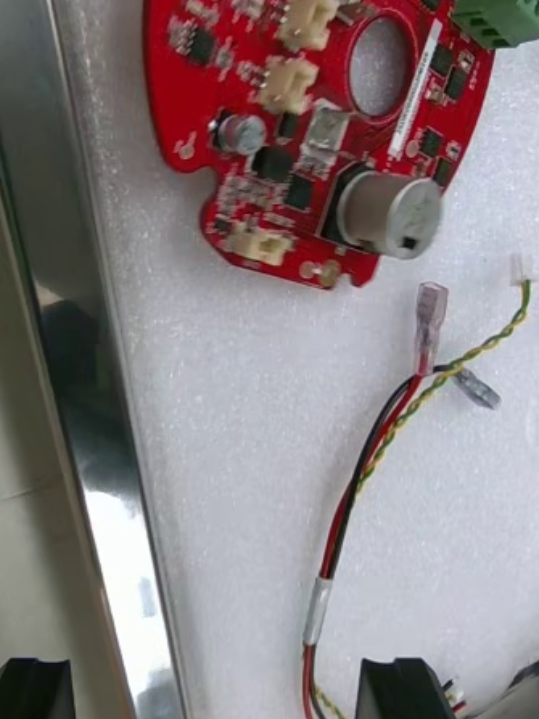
Prompt: Which is farther away in this picture, the round red circuit board near <329, 63> or pixel <375, 439>?
A: pixel <375, 439>
B: the round red circuit board near <329, 63>
Response: A: pixel <375, 439>

Prompt: distance from pixel <20, 177> to the round red circuit board near <329, 63>?
A: 6.6 cm
B: 12.5 cm
Response: A: 6.6 cm

Prompt: Tell me how far into the scene pixel <20, 177> sits, measured from the camera.
A: 10.0 cm
B: 6.7 cm
Response: A: 10.0 cm

